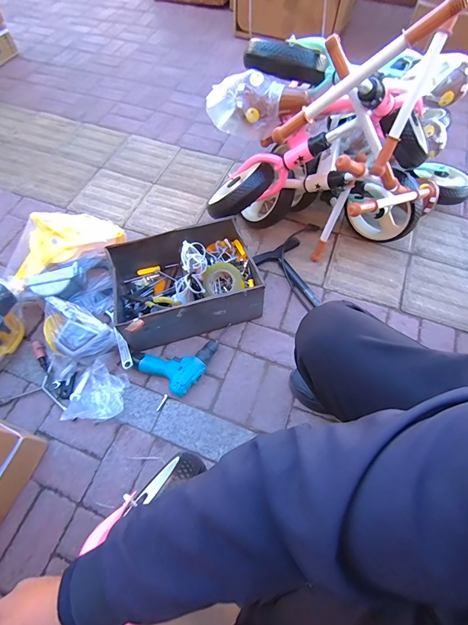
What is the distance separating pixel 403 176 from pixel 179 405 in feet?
2.96

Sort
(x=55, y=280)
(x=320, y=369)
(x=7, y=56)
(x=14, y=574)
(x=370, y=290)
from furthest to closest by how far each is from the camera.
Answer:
1. (x=7, y=56)
2. (x=370, y=290)
3. (x=55, y=280)
4. (x=14, y=574)
5. (x=320, y=369)

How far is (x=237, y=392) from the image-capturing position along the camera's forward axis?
2.909ft

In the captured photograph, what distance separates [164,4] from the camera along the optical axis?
1880 mm

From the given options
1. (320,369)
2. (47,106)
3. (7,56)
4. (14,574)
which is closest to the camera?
(320,369)

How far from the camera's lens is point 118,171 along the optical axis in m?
1.28

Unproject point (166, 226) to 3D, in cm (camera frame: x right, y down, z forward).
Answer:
(-24.1, -31.0, 115.5)

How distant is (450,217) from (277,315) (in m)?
0.77

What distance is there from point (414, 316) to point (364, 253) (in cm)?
26.8

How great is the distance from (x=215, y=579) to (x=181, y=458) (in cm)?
33.2

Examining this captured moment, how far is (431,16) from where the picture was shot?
484 millimetres

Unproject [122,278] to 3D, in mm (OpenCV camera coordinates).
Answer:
(-361, -108, 1040)

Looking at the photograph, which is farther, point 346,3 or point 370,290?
point 346,3

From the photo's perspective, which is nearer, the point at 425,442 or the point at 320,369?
the point at 425,442

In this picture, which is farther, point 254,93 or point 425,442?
point 254,93

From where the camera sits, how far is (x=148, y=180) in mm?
1259

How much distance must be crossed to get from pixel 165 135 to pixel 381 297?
3.618 ft

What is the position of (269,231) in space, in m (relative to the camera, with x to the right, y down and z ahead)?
(0.126, -0.286, 1.138)

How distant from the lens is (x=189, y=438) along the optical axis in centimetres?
83.8

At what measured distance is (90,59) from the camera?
166.4cm

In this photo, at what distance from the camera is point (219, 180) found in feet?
4.17

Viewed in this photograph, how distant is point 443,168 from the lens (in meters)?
1.16

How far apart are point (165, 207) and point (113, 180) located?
0.835 ft
